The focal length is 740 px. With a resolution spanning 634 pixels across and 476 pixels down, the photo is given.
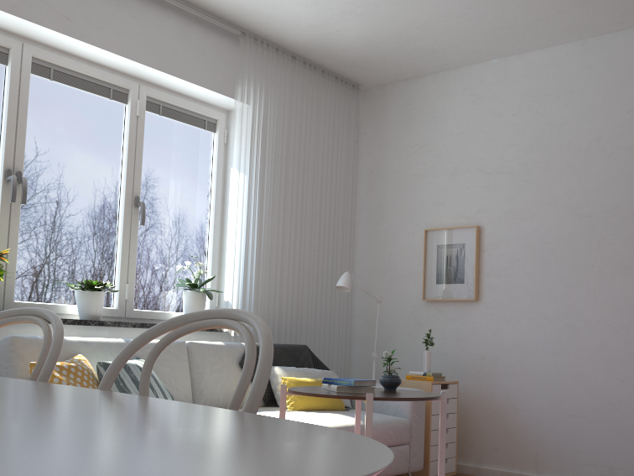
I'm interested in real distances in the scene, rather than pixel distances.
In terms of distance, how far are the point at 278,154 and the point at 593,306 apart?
232 cm

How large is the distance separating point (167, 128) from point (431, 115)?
1977mm

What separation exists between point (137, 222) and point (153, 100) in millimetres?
799

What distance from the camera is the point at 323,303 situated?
5486mm

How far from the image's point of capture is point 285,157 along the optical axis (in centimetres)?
524

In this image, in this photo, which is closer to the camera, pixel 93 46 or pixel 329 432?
pixel 329 432

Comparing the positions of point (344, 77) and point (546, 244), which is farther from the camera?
point (344, 77)

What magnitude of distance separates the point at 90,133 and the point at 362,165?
7.49 feet

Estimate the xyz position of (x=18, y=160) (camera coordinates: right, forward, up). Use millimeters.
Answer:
(-1601, 4055, 411)

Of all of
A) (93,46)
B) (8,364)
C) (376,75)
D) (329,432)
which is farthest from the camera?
(376,75)

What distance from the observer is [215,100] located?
505 cm

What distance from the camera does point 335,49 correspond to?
5.29 m

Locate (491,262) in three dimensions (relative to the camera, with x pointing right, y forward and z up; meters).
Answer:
(1.21, 5.13, -0.17)

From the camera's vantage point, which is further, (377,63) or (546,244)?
(377,63)

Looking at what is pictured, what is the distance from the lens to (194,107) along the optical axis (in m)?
5.03

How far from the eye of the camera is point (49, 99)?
4.27m

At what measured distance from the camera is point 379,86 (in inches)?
235

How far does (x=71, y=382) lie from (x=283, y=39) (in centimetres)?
291

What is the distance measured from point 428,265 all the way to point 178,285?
1.81 m

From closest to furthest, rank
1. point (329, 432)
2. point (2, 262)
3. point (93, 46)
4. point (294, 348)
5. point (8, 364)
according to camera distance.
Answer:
point (329, 432)
point (8, 364)
point (2, 262)
point (93, 46)
point (294, 348)

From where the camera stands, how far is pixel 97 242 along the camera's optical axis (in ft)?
14.6

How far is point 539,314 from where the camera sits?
4.85 m

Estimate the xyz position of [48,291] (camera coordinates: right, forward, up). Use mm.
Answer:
(-1500, 4174, -301)
